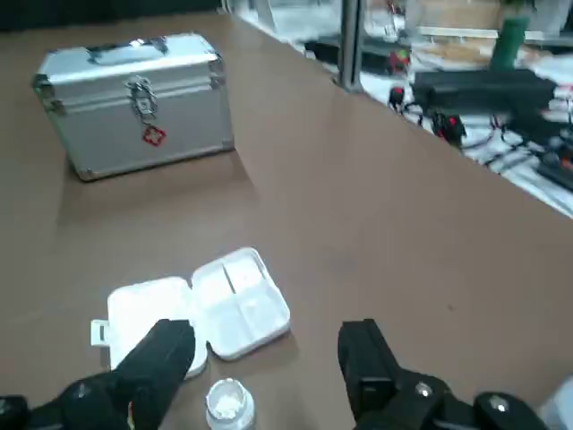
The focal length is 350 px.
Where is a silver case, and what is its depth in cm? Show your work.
Location: (81, 85)
Endpoints: (51, 120), (225, 82)
Size in the image = √((225 - 51)² + (120 - 82)²) = 178 px
Real size ≈ 24.3 cm
Distance from the camera = focal length × real size / size in the image = 350 × 24.3 / 178 = 47.8 cm
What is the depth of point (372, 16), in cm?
140.3
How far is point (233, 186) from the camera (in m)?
0.514
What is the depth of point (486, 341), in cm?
31.1
